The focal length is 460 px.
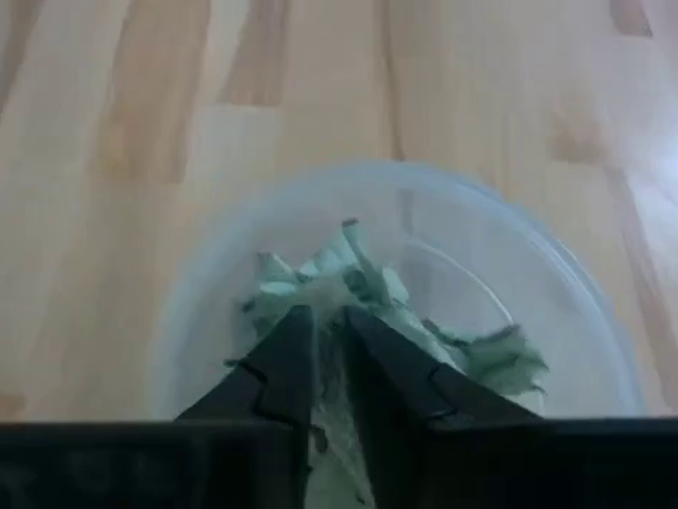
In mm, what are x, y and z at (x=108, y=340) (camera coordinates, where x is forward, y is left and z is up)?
(169, 88, -33)

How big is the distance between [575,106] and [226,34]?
7.50 inches

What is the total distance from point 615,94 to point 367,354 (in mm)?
259

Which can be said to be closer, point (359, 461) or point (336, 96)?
point (359, 461)

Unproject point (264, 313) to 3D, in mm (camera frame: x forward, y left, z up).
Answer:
(115, 19, -15)

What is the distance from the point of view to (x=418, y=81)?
248 mm

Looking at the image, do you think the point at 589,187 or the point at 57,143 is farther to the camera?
the point at 589,187

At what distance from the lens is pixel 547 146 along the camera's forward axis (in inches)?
9.63

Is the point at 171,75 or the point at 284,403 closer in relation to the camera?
the point at 284,403

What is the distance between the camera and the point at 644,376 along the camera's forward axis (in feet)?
0.67

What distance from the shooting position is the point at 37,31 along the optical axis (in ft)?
0.72

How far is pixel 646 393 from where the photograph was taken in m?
0.20

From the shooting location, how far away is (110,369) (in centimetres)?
16.5

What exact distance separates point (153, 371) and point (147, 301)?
0.090 ft

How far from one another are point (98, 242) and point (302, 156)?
98 millimetres

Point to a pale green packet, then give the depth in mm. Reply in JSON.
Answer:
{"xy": [331, 416], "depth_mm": 104}

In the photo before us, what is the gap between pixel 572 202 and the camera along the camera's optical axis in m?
0.23

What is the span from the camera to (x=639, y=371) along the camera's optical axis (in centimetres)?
20.4
